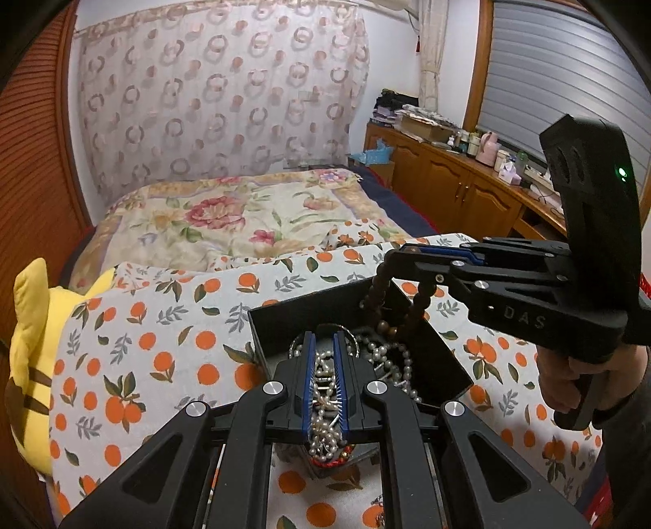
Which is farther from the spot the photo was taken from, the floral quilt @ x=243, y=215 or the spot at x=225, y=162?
the spot at x=225, y=162
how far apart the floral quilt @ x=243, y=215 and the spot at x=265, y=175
~0.43 metres
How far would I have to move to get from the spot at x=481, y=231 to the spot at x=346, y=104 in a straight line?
~1.44 metres
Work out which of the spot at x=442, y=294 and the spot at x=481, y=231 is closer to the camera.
the spot at x=442, y=294
